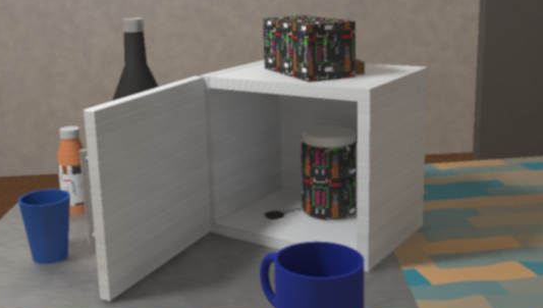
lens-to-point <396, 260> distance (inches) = 34.6
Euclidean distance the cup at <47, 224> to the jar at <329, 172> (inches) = 15.0
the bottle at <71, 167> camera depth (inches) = 40.5
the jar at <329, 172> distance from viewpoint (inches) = 37.2
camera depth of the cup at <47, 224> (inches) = 33.6
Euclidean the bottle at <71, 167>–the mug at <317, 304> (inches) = 21.2
